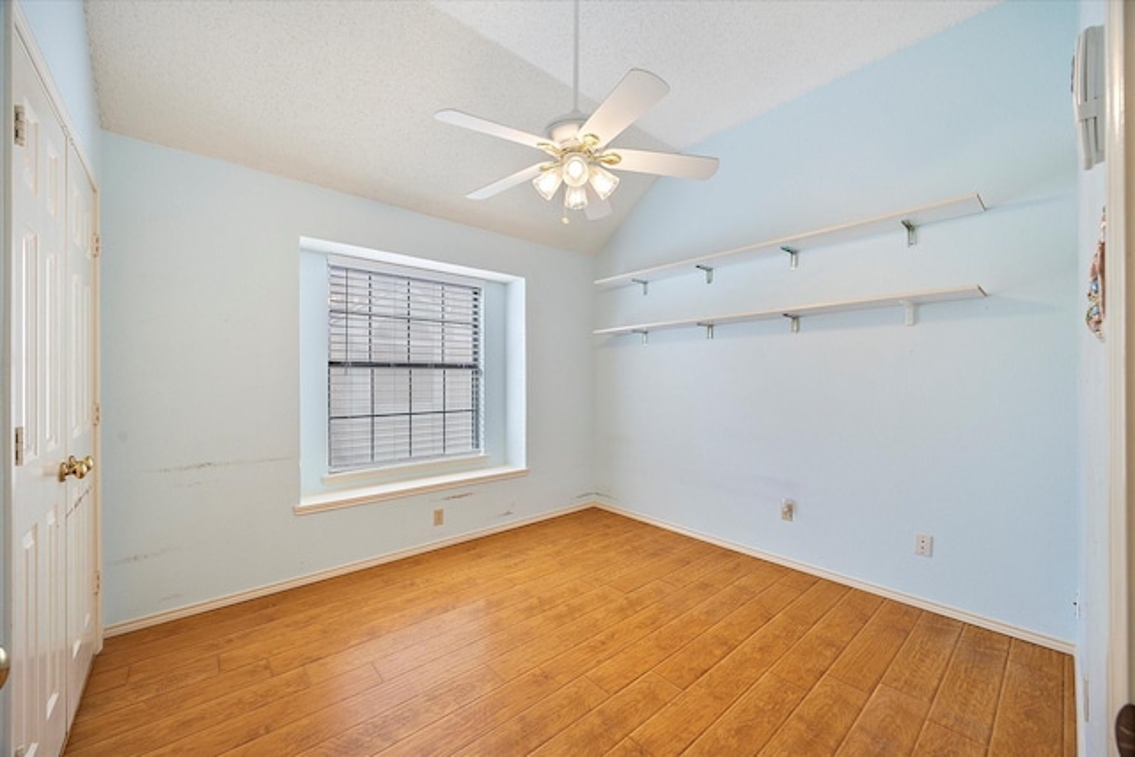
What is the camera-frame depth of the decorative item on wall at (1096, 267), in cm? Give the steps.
Edge pixels: (1102, 210), (1093, 335)
True span across the view ≈ 28.0 cm
Span in the image = √((1102 - 1093)² + (335 - 210)²) = 125 px
Focal length ≈ 460 px
Depth = focal length × true span / span in the image = 460 × 28.0 / 125 = 103.0 cm
